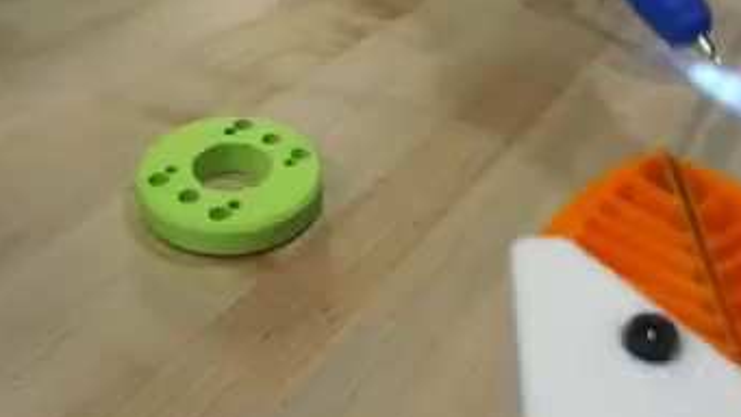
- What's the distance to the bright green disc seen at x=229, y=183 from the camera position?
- The bright green disc seen at x=229, y=183 sits about 40.5 cm away.
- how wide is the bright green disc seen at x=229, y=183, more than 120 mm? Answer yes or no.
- no
